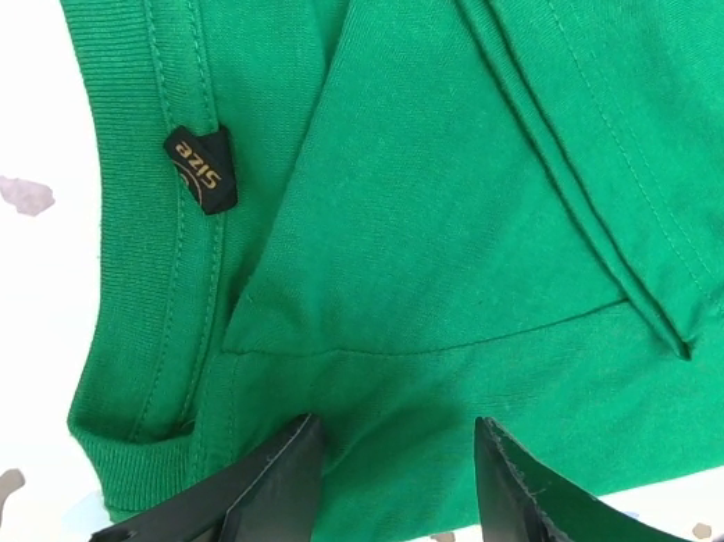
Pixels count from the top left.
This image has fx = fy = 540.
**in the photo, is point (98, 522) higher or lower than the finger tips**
lower

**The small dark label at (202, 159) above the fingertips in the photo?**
yes

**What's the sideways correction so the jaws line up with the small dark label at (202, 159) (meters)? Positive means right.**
-0.041

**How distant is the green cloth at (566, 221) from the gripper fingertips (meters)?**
0.078

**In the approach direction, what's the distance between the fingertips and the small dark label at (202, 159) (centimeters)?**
2.9

